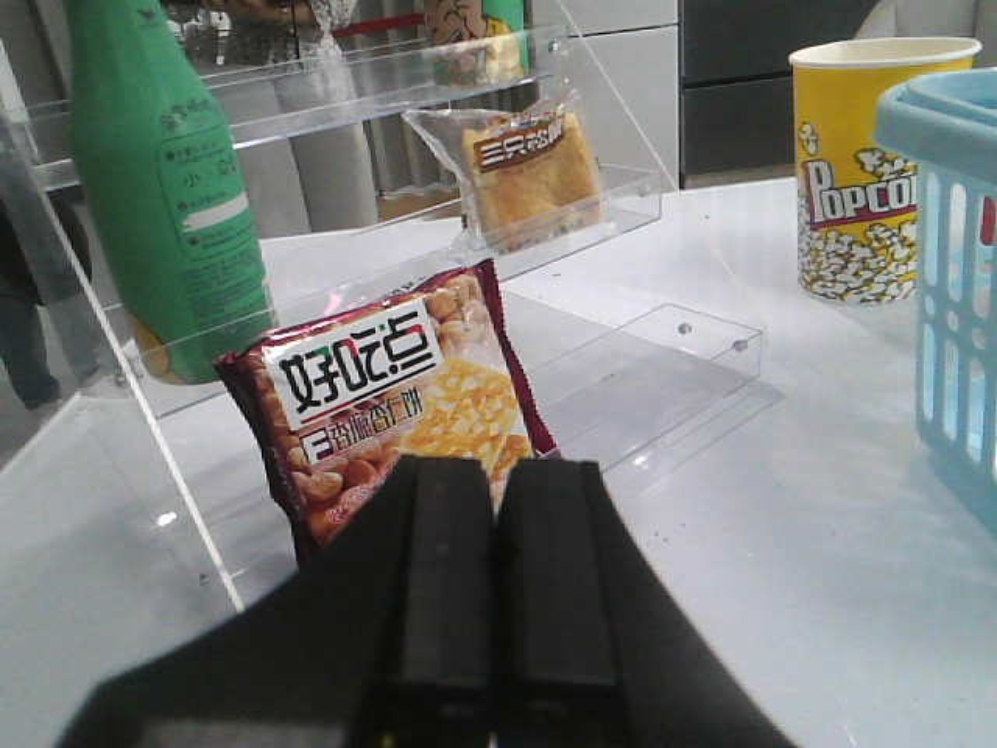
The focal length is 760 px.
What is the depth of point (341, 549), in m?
0.089
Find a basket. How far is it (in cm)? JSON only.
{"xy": [940, 116], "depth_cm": 29.8}
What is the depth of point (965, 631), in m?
0.305
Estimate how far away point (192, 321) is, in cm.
34.4
